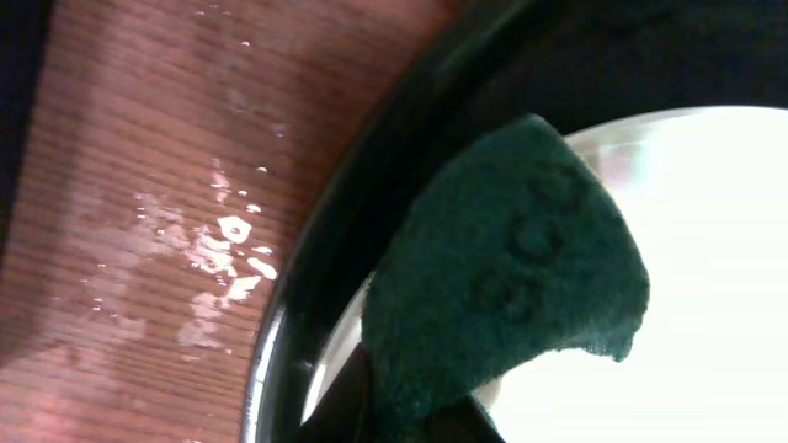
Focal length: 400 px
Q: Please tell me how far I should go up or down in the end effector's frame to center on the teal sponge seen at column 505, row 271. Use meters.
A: 0.031 m up
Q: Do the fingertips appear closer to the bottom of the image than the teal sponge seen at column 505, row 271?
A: yes
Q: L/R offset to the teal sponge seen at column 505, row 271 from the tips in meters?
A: 0.021 m right
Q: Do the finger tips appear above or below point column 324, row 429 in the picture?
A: above
